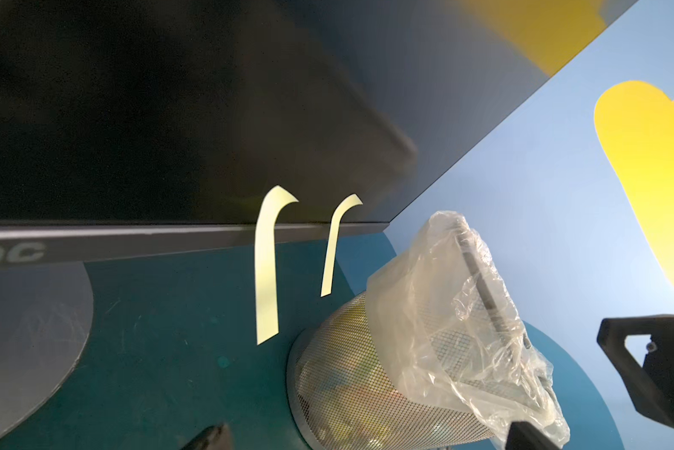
How far is the round brushed grey disc at (48, 291) from my fingertips? Measure in m. Round it.
Close to 0.27 metres.

